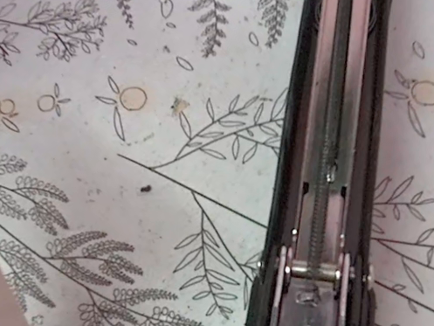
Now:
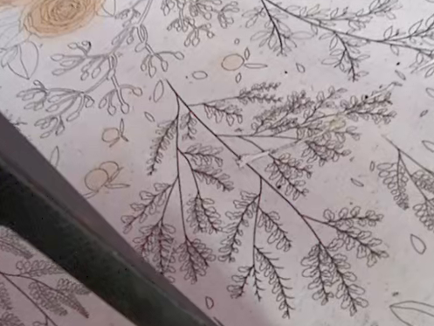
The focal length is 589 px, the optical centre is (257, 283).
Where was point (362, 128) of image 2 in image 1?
out of view
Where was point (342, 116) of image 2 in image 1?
out of view
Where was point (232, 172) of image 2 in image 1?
out of view
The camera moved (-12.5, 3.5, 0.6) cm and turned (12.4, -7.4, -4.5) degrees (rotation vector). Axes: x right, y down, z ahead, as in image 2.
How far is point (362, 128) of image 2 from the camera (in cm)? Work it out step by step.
Match in image 1: out of view, so can't triangulate
Depth: about 20.1 cm
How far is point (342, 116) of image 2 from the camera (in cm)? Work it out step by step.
Match in image 1: out of view, so can't triangulate
Depth: about 20.6 cm
